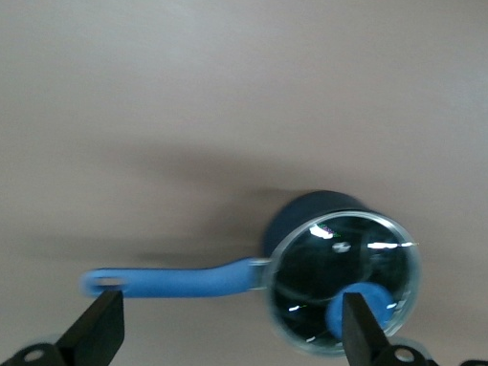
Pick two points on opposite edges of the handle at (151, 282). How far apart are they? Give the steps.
Actual size ≈ 17.7 cm
Edges: (81, 288), (262, 275)
Apparent size = √((262 - 81)² + (288 - 275)²) = 181 px
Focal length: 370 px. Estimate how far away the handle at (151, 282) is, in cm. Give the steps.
Distance from the camera = focal length · actual size / apparent size = 370 · 17.7 / 181 = 36.2 cm
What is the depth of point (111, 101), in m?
0.41
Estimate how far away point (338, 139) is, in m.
0.45
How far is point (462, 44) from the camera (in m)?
0.45
